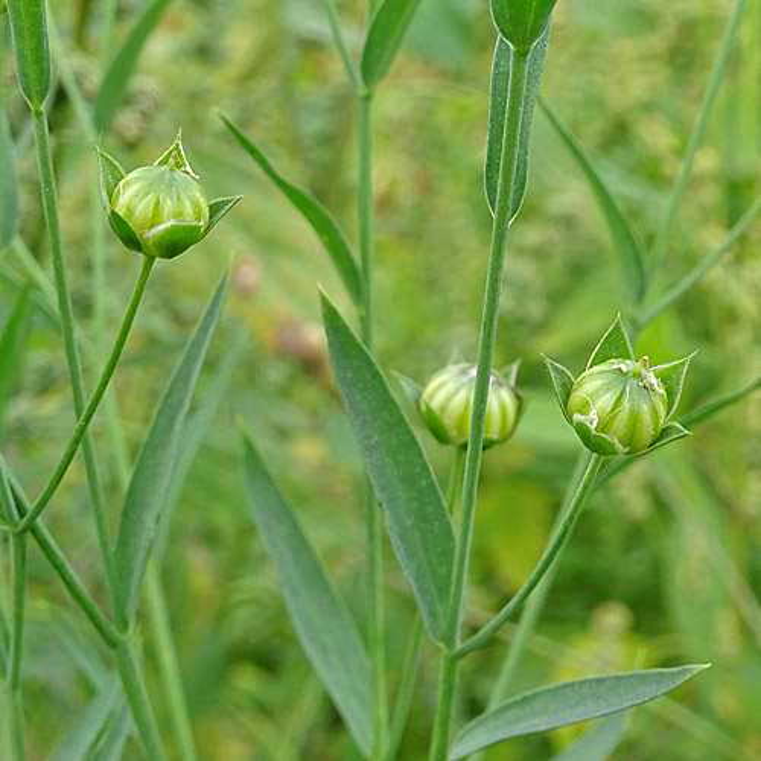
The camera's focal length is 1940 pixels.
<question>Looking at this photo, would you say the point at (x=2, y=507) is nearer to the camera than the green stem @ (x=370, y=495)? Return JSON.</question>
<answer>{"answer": true}</answer>
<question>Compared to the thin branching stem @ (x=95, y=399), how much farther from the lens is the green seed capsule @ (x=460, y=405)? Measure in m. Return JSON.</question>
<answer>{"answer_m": 0.021}</answer>
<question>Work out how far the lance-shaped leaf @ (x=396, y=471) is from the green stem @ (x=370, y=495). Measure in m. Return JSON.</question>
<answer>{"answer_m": 0.015}</answer>
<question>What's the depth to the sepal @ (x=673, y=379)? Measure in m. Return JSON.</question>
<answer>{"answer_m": 0.125}</answer>
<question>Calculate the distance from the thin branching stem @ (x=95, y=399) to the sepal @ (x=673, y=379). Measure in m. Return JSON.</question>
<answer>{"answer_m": 0.037}</answer>
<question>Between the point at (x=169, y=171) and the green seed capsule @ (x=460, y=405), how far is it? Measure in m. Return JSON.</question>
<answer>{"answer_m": 0.033}</answer>
